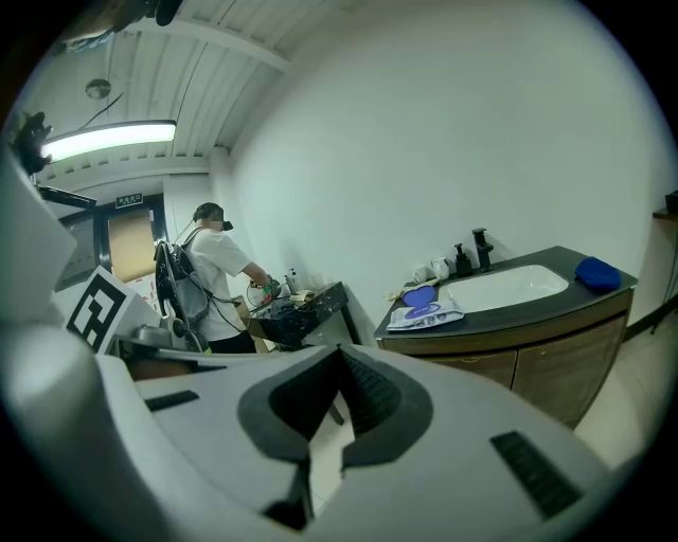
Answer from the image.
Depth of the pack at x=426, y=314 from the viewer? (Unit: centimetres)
41.2
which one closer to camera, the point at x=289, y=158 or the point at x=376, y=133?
point at x=376, y=133
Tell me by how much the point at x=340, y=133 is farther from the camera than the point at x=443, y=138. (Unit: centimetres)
26.3
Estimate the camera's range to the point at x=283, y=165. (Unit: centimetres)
111.7
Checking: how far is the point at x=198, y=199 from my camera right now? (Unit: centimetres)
151.0
